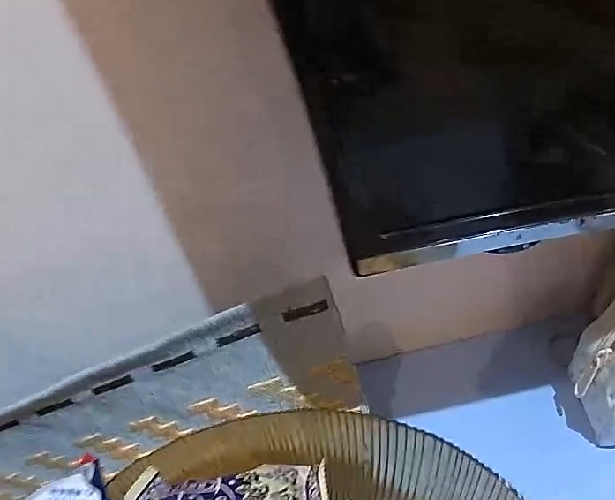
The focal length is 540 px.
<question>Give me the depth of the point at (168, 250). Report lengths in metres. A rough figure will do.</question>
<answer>around 0.31 metres</answer>
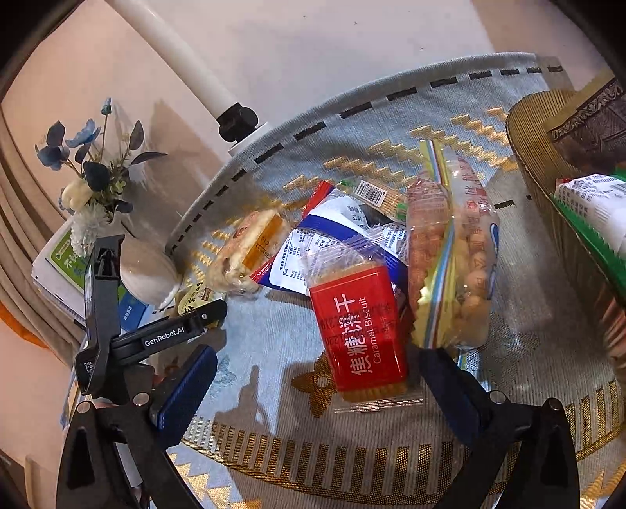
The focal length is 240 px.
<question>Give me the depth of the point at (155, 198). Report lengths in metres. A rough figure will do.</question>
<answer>around 0.35 metres</answer>
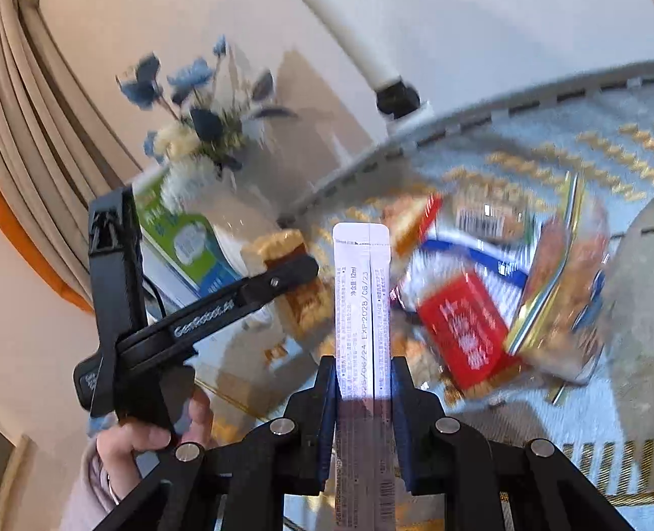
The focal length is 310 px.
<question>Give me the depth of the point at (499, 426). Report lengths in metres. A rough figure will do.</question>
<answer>around 0.12 metres</answer>
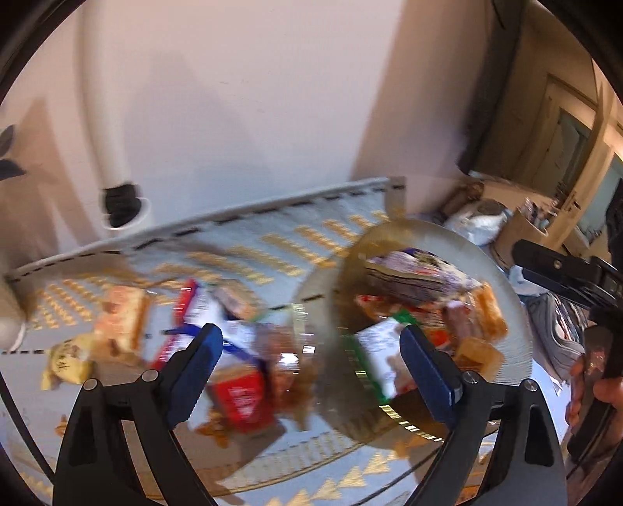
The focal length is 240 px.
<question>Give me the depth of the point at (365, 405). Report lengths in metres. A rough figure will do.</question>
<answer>around 0.20 metres</answer>
